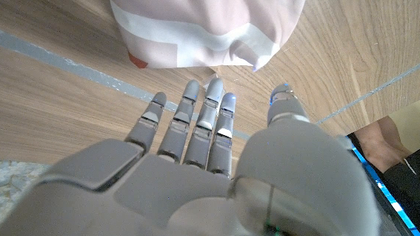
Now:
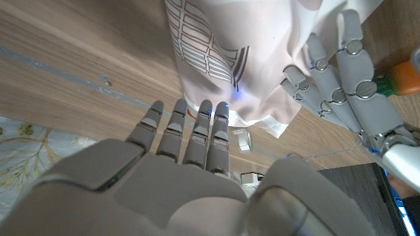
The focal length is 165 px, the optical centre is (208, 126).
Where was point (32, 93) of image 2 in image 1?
out of view
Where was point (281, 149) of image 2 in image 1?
[267, 127]
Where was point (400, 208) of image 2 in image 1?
[379, 185]
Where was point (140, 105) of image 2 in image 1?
[47, 61]
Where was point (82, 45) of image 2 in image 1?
out of view
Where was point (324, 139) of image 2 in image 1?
[311, 99]
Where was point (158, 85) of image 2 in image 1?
out of view
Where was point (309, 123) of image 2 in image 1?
[296, 70]
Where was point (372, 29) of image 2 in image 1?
out of view
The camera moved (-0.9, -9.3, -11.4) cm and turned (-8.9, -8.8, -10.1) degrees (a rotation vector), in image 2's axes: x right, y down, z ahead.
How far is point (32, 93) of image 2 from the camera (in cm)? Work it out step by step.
Match in image 1: out of view, so can't triangulate
Depth ≈ 29.2 cm
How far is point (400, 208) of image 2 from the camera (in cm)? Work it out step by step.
Match in image 1: (379, 185)
Lens distortion: small, but non-square pixels can throw off triangulation
Depth ≈ 129.3 cm
